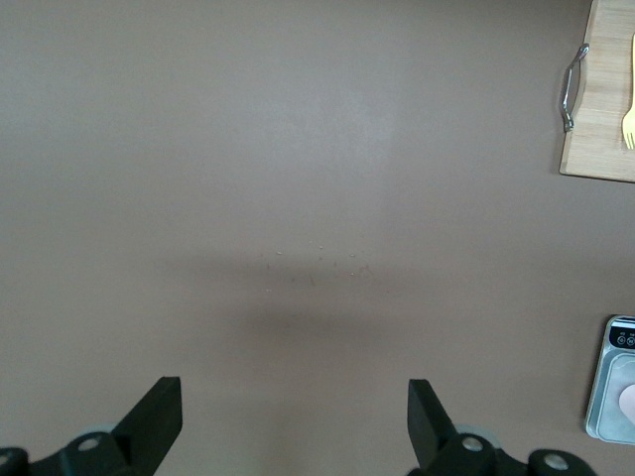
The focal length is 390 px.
What's the distance from my viewpoint to the point at <275, 365>?
The point at <275, 365> sits about 61.1 centimeters away.

Please compute the straight-line distance between the point at <378, 374> and the point at <587, 328>.
I get 33.7 centimeters.

Depth of the point at <577, 71> from the viewer?
About 54.1 centimeters from the camera.

how far away is the point at <94, 196> from the camera in this shot
It's 57.3 centimeters away.

